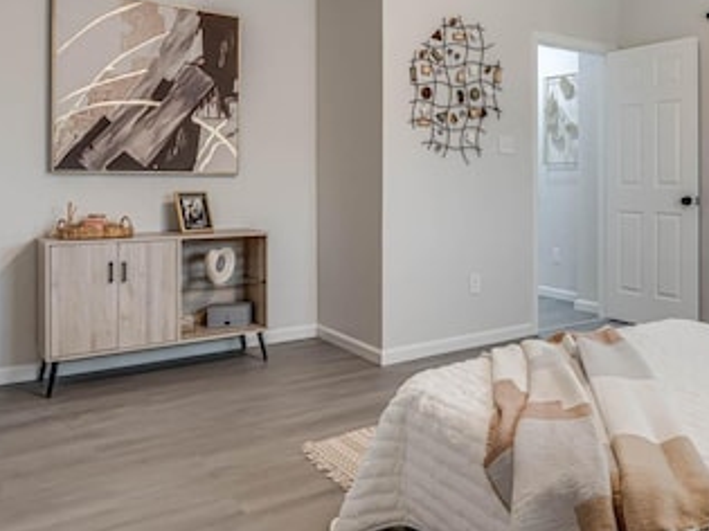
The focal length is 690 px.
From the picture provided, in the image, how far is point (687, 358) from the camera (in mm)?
2096

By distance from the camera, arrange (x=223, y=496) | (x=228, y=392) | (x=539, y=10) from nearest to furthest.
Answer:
(x=223, y=496), (x=228, y=392), (x=539, y=10)

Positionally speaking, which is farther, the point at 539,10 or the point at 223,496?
the point at 539,10

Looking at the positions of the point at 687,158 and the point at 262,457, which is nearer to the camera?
the point at 262,457

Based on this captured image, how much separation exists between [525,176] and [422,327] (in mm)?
1249

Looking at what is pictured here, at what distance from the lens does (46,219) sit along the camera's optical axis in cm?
408

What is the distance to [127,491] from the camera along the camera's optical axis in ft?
8.74

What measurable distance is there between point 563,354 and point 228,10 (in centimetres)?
334

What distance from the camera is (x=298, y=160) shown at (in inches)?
185

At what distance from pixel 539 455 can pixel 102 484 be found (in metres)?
1.83

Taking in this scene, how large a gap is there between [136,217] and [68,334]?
808mm

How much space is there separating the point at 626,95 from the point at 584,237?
1394 millimetres

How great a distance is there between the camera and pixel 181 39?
4206 mm

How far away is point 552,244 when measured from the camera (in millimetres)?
6096

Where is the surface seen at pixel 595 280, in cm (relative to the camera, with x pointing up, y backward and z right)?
(-13, -549, 200)

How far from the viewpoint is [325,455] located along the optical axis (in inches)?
111

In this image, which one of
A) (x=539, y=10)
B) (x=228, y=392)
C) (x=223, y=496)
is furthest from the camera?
(x=539, y=10)

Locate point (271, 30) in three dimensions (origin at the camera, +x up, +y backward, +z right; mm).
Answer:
(1546, -4520, -526)

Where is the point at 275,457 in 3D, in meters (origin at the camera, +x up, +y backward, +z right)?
(-0.73, -2.86, -0.28)

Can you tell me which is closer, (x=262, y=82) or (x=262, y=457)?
(x=262, y=457)

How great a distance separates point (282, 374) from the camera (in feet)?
13.2

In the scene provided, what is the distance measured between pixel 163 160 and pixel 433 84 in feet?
5.40

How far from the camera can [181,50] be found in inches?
166
